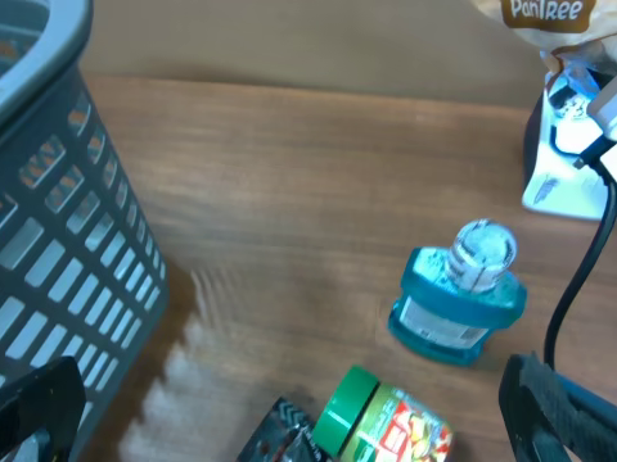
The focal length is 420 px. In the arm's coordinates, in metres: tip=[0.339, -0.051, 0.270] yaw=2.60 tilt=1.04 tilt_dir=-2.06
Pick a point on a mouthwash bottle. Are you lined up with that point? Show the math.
Mouthwash bottle: pixel (463, 299)
Where the gripper would land if lowered straight down: below the picture
Error right in the picture: about 0.093 m
Error up in the picture: about 0.083 m
Picture right, in the arm's axes = (cos(yaw), sin(yaw)) = (cos(2.60), sin(2.60)) = (-0.857, 0.516)
Picture up, in the arm's axes = (-sin(yaw), cos(yaw)) = (-0.516, -0.857)
Move = error right * picture right + error up * picture up = 0.093 * (-0.857, 0.516) + 0.083 * (-0.516, -0.857) = (-0.123, -0.023) m
Target = tip + move = (0.339, -0.051) + (-0.123, -0.023) = (0.216, -0.074) m
Distance to move = sqrt((-0.123)^2 + (-0.023)^2) = 0.125 m
Lined up (within 0.02 m)? 0.125 >= 0.02, so no
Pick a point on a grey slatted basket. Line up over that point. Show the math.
Grey slatted basket: pixel (26, 282)
Where the gripper would land if lowered straight down: below the picture
Error right in the picture: about -0.149 m
Error up in the picture: about 0.073 m
Picture right, in the arm's axes = (cos(yaw), sin(yaw)) = (cos(2.60), sin(2.60)) = (-0.857, 0.516)
Picture up, in the arm's axes = (-sin(yaw), cos(yaw)) = (-0.516, -0.857)
Move = error right * picture right + error up * picture up = -0.149 * (-0.857, 0.516) + 0.073 * (-0.516, -0.857) = (0.090, -0.139) m
Target = tip + move = (0.339, -0.051) + (0.090, -0.139) = (0.429, -0.190) m
Distance to move = sqrt(0.090^2 + (-0.139)^2) = 0.166 m
Already lined up (within 0.02 m)? 0.166 >= 0.02, so no
